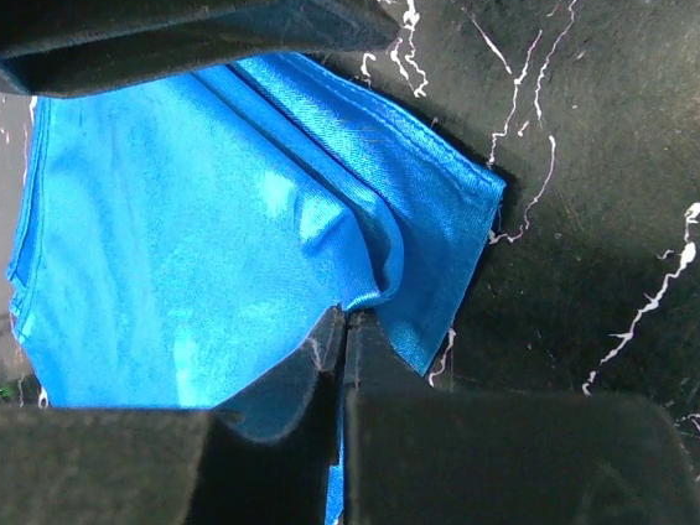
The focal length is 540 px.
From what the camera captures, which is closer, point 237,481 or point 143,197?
point 237,481

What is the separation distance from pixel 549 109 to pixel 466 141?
2.3 cm

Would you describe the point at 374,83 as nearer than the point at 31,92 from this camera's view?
No

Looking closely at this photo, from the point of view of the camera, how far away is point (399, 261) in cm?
15.4

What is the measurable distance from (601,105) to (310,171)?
88mm

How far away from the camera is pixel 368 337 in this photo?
11.5 cm

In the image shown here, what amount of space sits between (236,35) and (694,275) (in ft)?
0.367

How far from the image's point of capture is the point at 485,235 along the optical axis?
0.460 feet

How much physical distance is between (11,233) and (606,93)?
378 millimetres

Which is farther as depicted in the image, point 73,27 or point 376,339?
point 376,339

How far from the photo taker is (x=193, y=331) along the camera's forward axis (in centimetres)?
23.1

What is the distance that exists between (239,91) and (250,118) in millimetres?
10

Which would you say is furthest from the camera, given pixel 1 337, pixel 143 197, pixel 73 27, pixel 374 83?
pixel 1 337

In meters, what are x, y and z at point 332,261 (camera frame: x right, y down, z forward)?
(-0.005, 0.000, 0.166)

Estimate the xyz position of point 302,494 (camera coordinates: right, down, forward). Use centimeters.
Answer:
(-0.6, 2.9, 6.7)

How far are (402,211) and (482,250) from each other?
2.6 cm

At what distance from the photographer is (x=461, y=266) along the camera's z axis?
5.76 inches

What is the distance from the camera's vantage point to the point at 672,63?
0.349ft

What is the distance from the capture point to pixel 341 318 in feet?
0.448

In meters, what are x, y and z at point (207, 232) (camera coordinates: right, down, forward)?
(-0.055, -0.012, 0.212)

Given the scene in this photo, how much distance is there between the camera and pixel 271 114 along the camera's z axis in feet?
0.586

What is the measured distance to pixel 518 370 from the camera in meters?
0.143

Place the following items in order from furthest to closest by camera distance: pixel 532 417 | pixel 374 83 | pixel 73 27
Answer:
pixel 374 83 → pixel 73 27 → pixel 532 417
